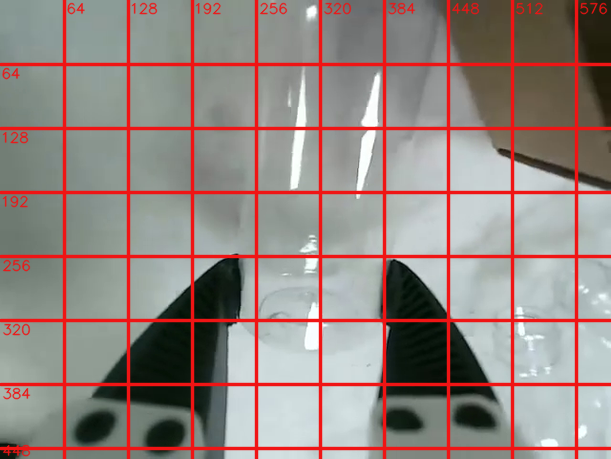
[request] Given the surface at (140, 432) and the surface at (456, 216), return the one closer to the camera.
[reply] the surface at (140, 432)
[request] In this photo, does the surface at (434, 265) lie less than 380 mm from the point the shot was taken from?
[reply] yes
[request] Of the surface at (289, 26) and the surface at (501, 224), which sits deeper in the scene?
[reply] the surface at (501, 224)
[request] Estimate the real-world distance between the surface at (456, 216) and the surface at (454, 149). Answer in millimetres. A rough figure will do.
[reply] 23 mm
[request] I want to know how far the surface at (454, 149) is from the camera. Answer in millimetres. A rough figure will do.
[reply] 143 mm
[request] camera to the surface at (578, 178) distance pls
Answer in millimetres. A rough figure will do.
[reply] 103 mm
